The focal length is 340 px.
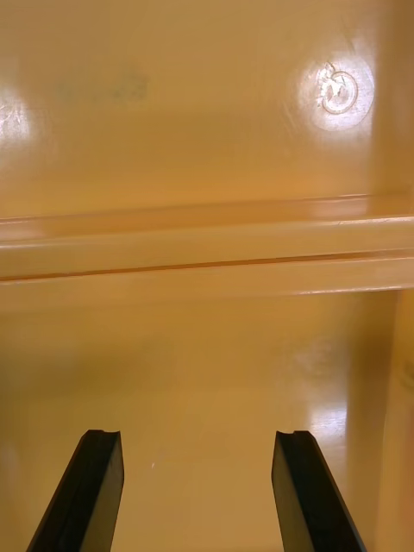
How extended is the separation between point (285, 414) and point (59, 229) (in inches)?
7.39

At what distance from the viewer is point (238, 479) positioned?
24.8 cm

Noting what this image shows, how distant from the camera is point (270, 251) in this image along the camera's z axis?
141 mm

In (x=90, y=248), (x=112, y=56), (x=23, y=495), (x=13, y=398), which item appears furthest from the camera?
(x=23, y=495)

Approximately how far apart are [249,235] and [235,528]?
0.797 feet

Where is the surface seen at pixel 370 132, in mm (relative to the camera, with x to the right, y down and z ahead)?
(96, -81, 190)

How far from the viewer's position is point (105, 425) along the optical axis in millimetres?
233

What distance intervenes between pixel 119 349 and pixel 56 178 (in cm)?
11.1

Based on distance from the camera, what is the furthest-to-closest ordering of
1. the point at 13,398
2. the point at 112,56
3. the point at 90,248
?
the point at 13,398
the point at 112,56
the point at 90,248

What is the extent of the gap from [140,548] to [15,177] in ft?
0.928

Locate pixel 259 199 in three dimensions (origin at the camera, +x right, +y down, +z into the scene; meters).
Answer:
(0.034, -0.044, 0.197)

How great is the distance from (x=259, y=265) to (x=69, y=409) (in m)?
0.172

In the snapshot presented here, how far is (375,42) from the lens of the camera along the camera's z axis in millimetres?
178

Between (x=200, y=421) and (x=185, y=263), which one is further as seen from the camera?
(x=200, y=421)

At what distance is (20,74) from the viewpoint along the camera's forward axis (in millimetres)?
178

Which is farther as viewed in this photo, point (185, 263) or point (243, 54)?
point (243, 54)

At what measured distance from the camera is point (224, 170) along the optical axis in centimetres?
19.3

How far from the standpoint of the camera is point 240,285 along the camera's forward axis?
14.3 centimetres

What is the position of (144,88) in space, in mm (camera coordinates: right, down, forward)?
(-30, -100, 181)

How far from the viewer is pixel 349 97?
0.185 meters

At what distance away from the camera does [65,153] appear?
0.189 meters

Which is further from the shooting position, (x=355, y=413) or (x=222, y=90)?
(x=355, y=413)
